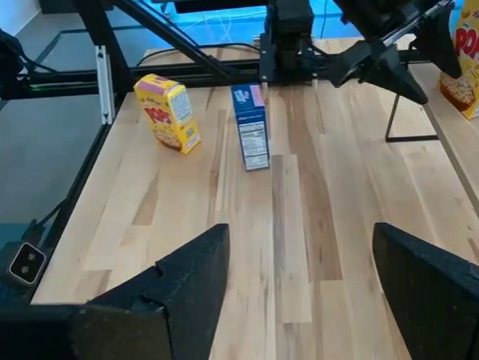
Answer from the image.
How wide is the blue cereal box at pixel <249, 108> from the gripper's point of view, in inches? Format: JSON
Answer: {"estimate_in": 1.6}
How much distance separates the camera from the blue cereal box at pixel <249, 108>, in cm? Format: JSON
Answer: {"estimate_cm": 45.8}
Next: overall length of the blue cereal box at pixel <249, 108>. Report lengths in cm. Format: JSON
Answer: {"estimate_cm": 13.5}
